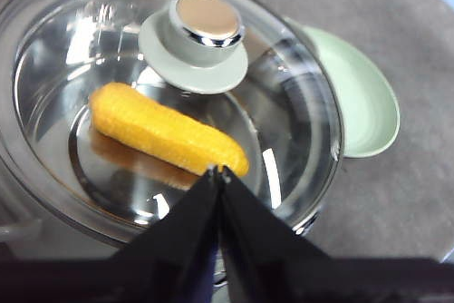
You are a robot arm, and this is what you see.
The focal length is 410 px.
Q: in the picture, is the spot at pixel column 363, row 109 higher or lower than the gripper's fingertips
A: higher
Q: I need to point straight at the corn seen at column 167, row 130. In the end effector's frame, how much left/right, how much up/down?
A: left: 0.037 m, down: 0.055 m
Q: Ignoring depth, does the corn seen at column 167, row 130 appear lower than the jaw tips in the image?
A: no
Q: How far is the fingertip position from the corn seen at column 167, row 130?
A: about 0.169 m
